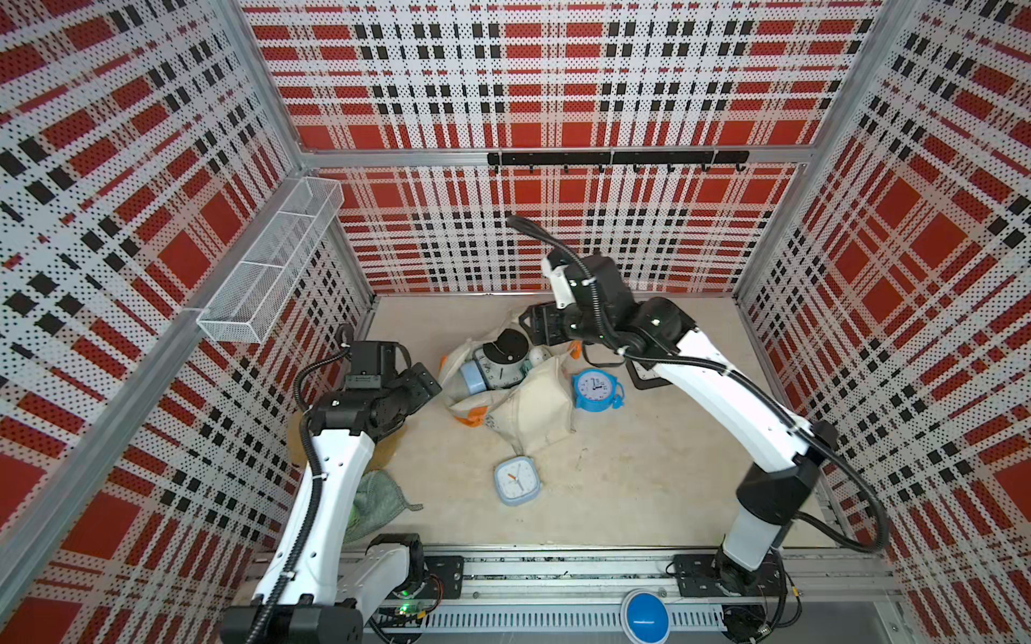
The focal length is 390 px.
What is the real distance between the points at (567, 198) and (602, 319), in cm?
63.0
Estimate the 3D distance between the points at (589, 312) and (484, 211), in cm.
64.8
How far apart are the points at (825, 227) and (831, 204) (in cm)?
5.2
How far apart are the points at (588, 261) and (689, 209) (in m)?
0.676
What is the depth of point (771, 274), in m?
1.127
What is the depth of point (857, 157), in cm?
81.7
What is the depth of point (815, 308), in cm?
94.6
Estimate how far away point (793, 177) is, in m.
0.969
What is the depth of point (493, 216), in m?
1.070
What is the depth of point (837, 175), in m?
0.876
